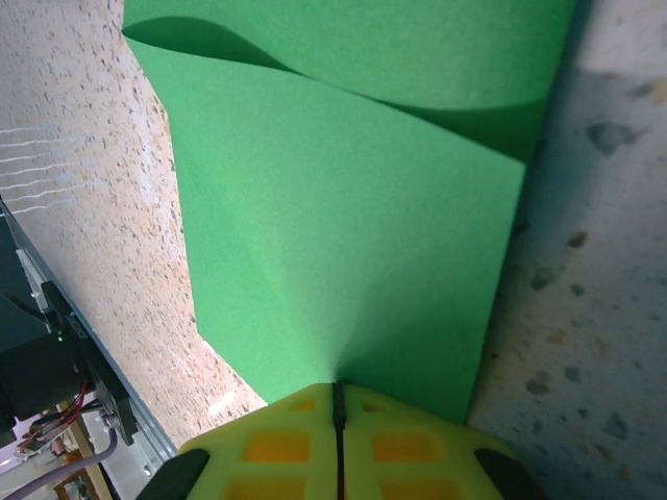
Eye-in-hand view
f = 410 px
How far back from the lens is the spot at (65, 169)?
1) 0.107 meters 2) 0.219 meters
2)
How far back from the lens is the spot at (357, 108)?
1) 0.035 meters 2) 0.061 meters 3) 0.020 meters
2)
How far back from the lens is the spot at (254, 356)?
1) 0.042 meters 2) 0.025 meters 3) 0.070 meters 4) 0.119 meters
4)
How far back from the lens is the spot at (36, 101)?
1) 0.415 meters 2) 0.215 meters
2)
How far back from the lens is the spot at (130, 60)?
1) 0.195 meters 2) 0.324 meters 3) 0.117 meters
3)
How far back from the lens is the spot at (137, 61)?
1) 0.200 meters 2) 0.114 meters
2)
